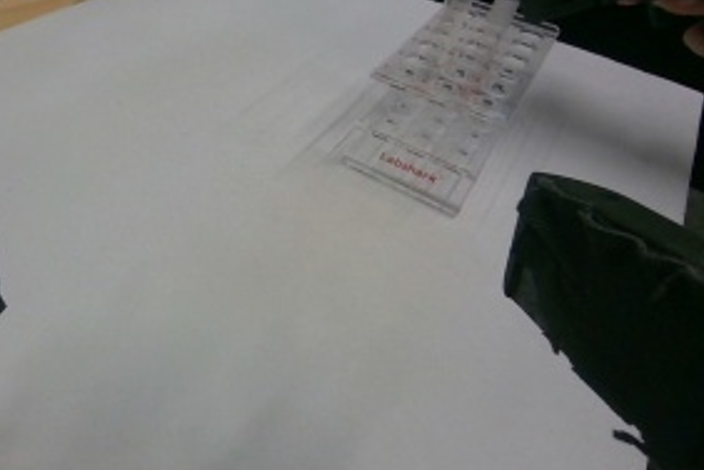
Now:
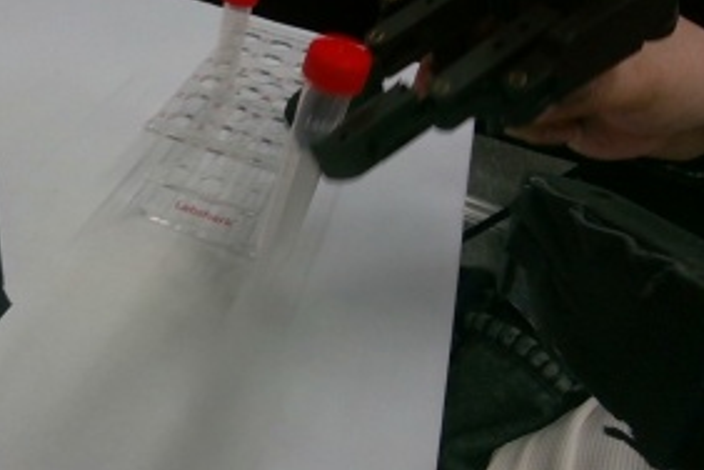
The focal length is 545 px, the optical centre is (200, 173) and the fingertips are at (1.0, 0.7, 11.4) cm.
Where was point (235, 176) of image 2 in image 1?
[450, 130]
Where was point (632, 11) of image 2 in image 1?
out of view
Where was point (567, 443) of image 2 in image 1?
out of view
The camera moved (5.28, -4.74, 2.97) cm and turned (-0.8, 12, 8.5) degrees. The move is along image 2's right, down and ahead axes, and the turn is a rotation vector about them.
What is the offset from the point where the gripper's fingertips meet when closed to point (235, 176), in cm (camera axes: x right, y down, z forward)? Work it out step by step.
In image 1: (450, 130)
Lens distortion: small
Corrected for the turn = (450, 130) rotated by (0.8, -12, -8.5) degrees = (314, 99)
Shift in x = 314 − 235 = 79 px
Pixels from centre = 314 − 200 = 114 px
Depth = (focal length × move right − pixels from centre × move ahead) ÷ shift = (545 × 5.28 − 114 × 2.97) ÷ 79 = (2877.6 − 338.58) ÷ 79 = 2539.02 ÷ 79 = 32.1 cm
Right of the camera = (x − centre x) × depth ÷ focal length = (235 − 200) × 32.1 ÷ 545 = 2.1 cm
Down from the camera = (y − centre y) × depth ÷ focal length = (176 − 173) × 32.1 ÷ 545 = 0.2 cm
From the fingertips = (right, down, depth) − fingertips = (2.1, 0.2, 32.1) − (1.0, 0.7, 11.4) = (1.1, -0.5, 20.7) cm
Between the fingers? no
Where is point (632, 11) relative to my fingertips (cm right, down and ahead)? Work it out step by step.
In image 1: out of view, so can't triangulate
Estimated depth ≈ 16.7 cm
Right of the camera ≈ 13.4 cm
Down from the camera ≈ -5.0 cm
From the fingertips = (right, down, depth) − fingertips = (13.4, -5.0, 16.7) − (1.0, 0.7, 11.4) = (12.4, -5.7, 5.3) cm
Between the fingers? no
